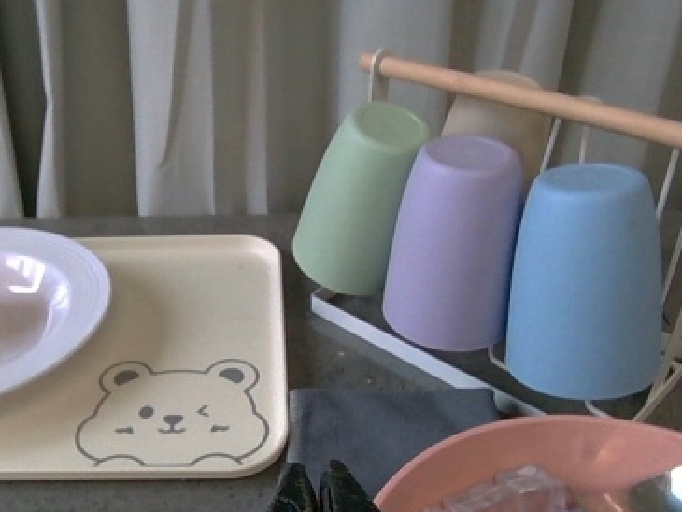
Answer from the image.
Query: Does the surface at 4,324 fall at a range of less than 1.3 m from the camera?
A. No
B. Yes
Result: B
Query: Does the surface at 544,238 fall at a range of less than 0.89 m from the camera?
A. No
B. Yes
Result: B
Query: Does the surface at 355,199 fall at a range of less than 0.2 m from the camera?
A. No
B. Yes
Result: A
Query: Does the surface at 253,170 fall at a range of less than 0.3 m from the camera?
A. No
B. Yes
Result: A
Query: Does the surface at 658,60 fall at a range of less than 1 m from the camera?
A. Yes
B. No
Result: A
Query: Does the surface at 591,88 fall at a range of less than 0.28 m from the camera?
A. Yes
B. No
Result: B
